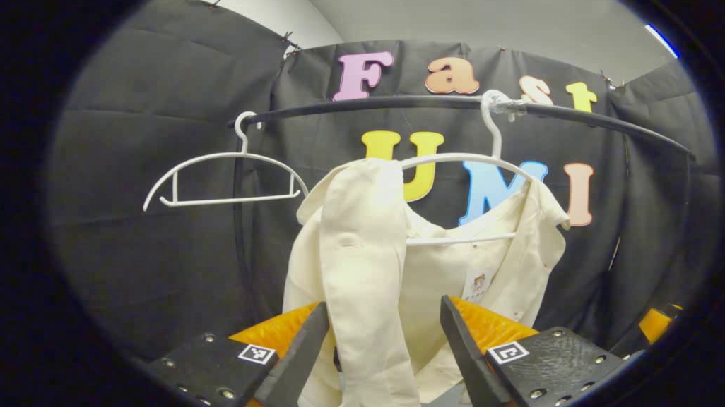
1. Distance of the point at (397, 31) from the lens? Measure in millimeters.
1950 mm
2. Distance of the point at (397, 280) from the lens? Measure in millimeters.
154 mm
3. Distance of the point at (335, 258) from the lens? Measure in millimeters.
137 mm
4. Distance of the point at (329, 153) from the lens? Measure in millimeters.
905 mm
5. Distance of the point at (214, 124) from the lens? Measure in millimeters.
744 mm
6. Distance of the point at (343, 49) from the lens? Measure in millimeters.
940 mm
